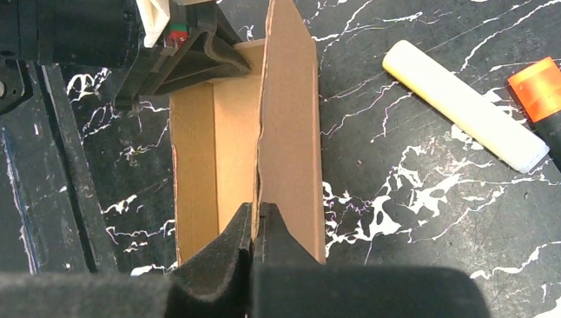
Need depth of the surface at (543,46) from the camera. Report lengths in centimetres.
24.6 centimetres
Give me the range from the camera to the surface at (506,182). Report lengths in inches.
9.7 inches
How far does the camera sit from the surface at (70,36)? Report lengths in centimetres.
17.5 centimetres
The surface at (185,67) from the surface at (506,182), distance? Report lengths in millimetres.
222 millimetres
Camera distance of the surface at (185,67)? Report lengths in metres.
0.238 metres
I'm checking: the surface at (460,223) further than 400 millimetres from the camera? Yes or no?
No
